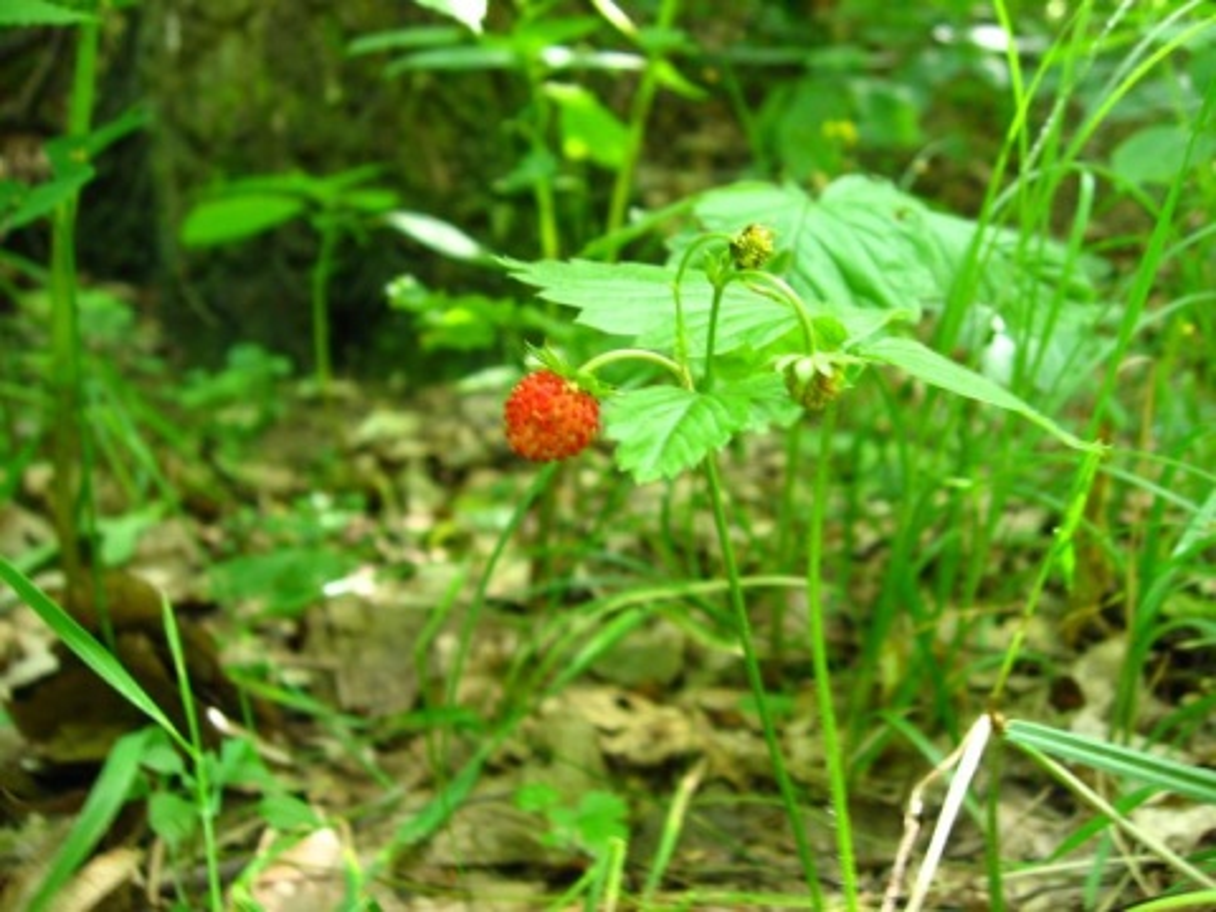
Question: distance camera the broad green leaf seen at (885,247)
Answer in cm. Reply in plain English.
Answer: Its depth is about 30.6 centimeters.

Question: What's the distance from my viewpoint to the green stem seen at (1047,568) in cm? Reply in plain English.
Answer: 27.1 centimeters.

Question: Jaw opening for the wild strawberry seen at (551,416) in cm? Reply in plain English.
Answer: Approximately 1.2 centimeters.

